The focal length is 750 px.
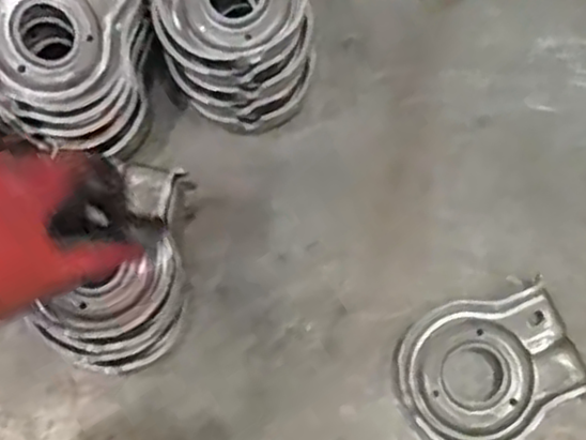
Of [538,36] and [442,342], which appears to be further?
[538,36]

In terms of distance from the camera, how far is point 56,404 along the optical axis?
54.5 centimetres

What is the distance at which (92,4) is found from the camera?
1.902 feet

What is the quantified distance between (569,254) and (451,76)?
0.17 meters

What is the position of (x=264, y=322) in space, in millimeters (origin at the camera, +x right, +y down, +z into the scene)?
(-20, 76, 548)

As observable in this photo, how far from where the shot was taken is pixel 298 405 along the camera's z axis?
52.4 cm

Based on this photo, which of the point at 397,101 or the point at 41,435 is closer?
the point at 41,435

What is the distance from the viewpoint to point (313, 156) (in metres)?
0.59

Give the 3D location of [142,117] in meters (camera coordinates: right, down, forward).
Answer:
(-0.113, -0.076, 0.591)

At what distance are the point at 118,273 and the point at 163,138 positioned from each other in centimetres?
15.0

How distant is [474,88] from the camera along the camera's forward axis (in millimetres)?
598

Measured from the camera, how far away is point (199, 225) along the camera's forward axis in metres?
0.58

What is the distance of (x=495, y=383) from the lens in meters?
0.51

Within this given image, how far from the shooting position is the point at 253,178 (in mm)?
592

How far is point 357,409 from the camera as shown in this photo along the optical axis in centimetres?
51.7

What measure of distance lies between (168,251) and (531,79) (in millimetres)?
317

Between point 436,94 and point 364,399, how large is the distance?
24.8 centimetres

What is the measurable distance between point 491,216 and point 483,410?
0.481 ft

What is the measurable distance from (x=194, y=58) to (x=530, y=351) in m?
0.31

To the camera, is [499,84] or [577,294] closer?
[577,294]

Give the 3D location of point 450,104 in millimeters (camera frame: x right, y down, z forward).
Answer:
(125, -90, 595)
